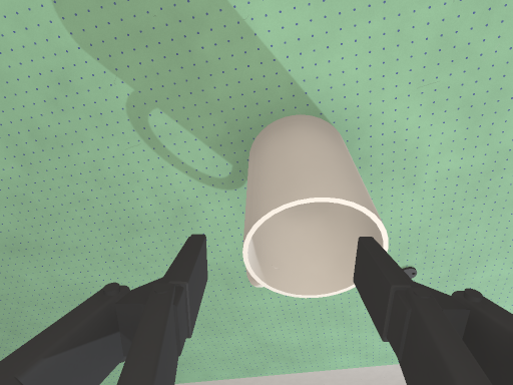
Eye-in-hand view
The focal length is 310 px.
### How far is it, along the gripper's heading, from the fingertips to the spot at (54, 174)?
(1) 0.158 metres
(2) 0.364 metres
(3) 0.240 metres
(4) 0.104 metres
1

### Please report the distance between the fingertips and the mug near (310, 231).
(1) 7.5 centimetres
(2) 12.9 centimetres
2

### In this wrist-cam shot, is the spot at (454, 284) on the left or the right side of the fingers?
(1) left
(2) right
2

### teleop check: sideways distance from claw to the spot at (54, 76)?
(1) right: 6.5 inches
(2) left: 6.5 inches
2

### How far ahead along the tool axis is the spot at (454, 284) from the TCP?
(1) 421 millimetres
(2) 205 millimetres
2

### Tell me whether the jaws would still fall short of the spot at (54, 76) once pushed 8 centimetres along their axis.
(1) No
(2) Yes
2

